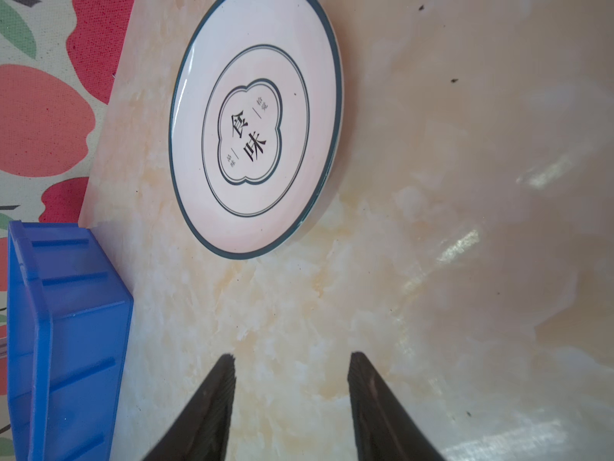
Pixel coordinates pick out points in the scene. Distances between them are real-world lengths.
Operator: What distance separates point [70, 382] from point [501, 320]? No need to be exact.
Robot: ~45 centimetres
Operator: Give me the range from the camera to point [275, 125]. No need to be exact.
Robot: ~17 centimetres
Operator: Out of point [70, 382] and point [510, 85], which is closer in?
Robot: point [510, 85]
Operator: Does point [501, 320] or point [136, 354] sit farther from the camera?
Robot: point [136, 354]
